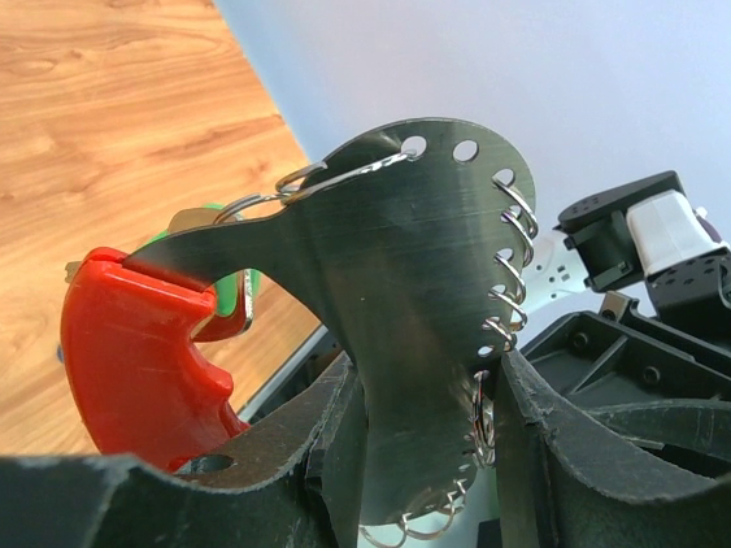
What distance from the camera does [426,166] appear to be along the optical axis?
8.6cm

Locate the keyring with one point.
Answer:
(409, 268)

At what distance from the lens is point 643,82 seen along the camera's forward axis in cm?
67.6

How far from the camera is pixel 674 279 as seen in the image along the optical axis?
322 millimetres

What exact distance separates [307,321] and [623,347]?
527mm

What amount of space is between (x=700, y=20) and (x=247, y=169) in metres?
0.576

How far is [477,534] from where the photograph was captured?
81.6cm

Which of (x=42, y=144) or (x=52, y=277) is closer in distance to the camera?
(x=52, y=277)

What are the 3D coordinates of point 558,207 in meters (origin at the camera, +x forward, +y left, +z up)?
(0.783, -0.279, 0.097)

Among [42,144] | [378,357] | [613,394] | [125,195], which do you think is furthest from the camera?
[125,195]

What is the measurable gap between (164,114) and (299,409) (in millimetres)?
617

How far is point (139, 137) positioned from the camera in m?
0.605

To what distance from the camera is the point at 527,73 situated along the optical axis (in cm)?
73.0

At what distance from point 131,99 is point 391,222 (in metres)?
0.605

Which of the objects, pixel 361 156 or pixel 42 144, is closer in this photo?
pixel 361 156

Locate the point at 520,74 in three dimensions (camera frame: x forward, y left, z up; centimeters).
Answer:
(73.5, -20.7, 26.7)

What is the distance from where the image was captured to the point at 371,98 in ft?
2.722

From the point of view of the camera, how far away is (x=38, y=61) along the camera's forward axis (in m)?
0.547
